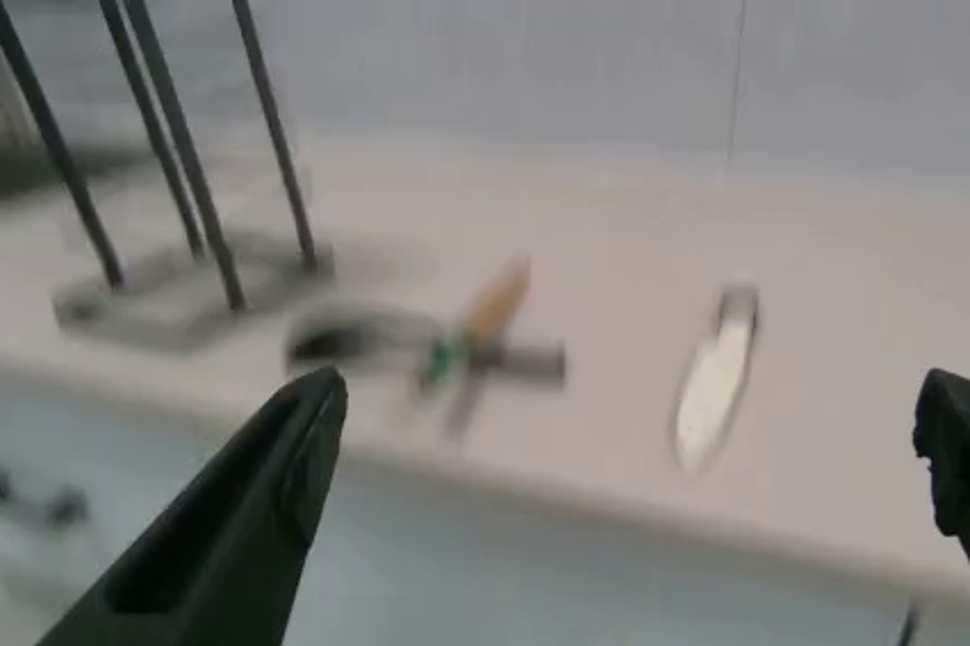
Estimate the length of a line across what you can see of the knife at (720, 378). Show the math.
Physical size ≈ 3.3 cm
Edge pixels: (691, 367), (743, 388)
Size in the image = √((743 − 691)² + (388 − 367)²) = 56 px
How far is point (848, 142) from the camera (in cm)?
79.1
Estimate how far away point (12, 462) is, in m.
0.54
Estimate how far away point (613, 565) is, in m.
0.37
